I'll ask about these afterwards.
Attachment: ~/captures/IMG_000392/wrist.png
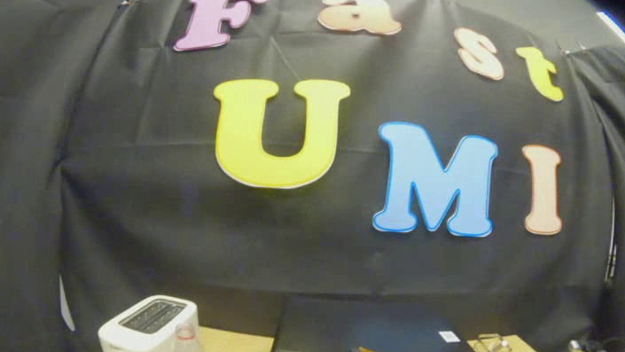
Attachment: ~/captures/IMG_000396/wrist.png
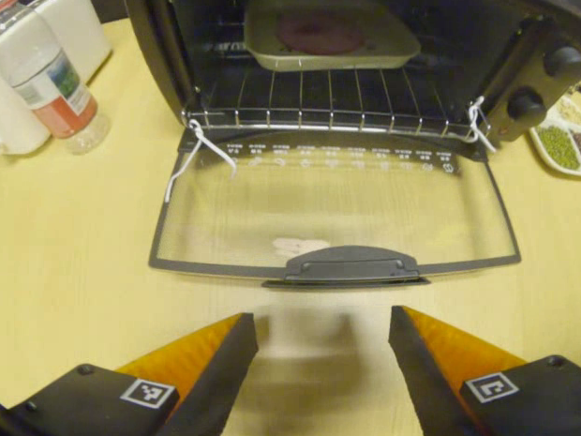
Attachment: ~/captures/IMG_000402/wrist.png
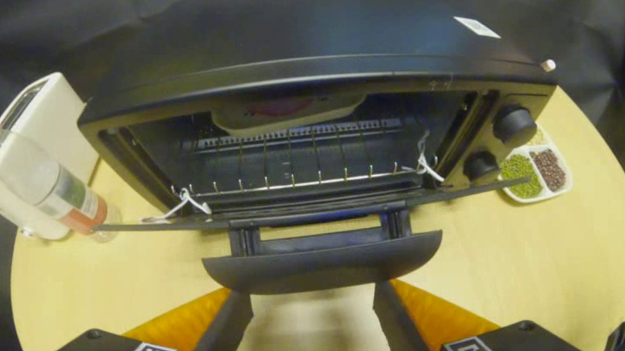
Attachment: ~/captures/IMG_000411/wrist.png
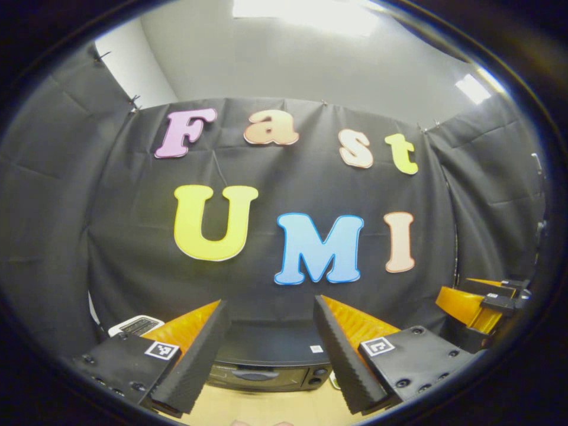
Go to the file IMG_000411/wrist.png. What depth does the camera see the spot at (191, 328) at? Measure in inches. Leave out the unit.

3.4

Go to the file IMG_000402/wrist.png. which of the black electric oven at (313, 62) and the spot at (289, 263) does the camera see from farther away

black electric oven at (313, 62)

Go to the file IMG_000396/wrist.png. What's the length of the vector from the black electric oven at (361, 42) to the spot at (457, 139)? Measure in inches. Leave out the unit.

5.3

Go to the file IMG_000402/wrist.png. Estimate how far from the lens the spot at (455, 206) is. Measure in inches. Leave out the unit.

10.9

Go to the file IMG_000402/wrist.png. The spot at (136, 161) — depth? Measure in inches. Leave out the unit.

7.1

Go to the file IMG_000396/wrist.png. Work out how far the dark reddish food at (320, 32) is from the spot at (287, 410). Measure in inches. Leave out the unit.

14.4

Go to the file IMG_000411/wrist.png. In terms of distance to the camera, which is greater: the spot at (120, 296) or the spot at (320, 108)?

spot at (320, 108)

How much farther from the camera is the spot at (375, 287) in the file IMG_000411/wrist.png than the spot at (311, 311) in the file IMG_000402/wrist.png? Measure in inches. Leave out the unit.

19.1

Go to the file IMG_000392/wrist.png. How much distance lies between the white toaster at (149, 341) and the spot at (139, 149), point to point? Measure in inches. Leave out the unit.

22.6

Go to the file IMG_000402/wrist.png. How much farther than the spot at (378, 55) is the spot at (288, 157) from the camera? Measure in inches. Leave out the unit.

6.3

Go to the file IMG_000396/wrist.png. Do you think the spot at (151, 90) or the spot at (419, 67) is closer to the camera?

spot at (419, 67)

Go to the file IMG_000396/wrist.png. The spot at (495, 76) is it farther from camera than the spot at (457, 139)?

no

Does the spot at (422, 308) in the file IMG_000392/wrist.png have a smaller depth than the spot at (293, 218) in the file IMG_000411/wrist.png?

yes

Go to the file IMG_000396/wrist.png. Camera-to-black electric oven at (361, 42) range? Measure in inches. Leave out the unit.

8.9

